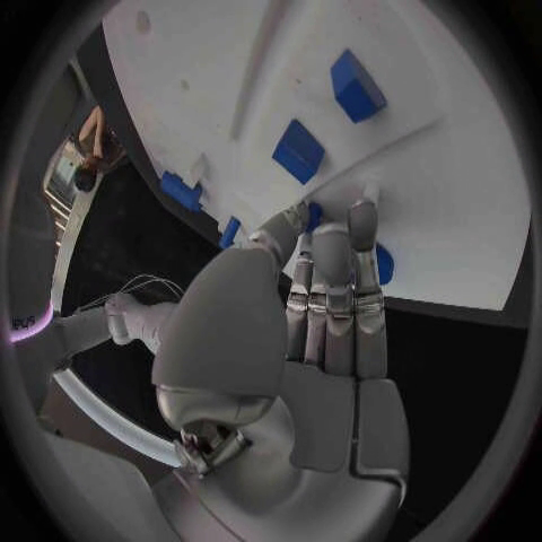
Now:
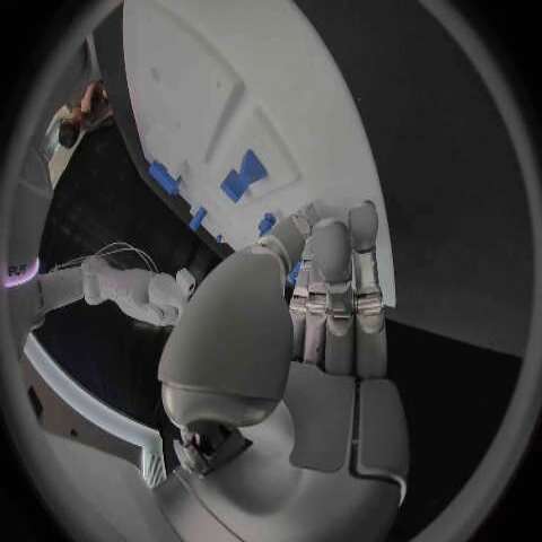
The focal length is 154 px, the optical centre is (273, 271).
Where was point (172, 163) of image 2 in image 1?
[186, 167]
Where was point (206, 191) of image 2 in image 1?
[236, 195]
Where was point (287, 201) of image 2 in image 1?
[391, 175]
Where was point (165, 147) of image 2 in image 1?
[173, 145]
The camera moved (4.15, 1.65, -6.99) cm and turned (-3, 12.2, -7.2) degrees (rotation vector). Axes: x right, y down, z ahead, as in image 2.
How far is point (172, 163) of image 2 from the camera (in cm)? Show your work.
In image 1: (186, 167)
Lens distortion: too large to triangulate
Estimated depth ~ 18.3 cm
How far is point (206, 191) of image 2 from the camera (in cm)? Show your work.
In image 1: (236, 195)
Lens distortion: too large to triangulate
Estimated depth ~ 22.7 cm
